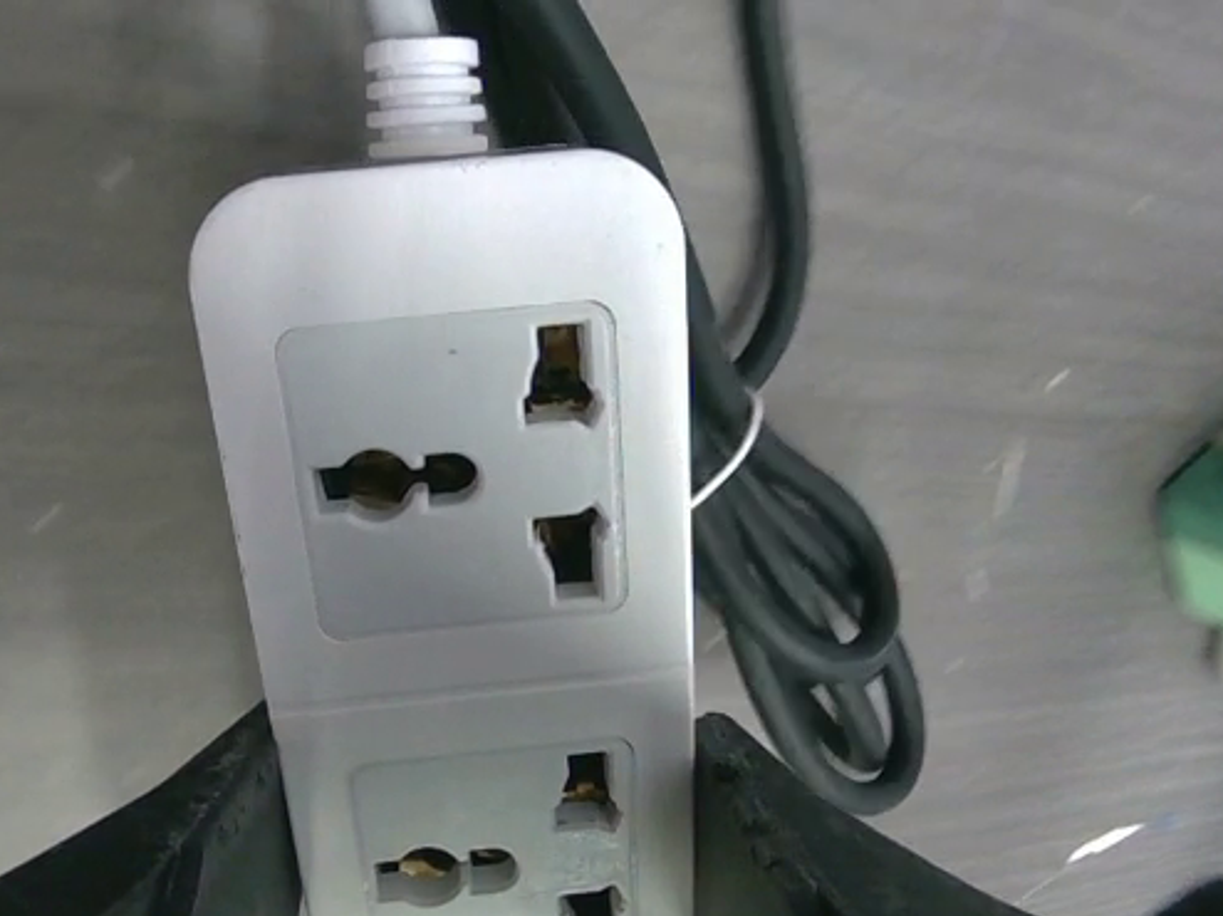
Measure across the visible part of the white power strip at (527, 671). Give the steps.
Real span: about 4.5 cm
Endpoints: (263, 676), (689, 668)
Span in the image = sqrt((689 - 263)^2 + (676 - 668)^2) = 426 px
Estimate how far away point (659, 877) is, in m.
0.127
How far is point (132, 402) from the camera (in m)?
0.164
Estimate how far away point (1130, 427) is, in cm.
26.3
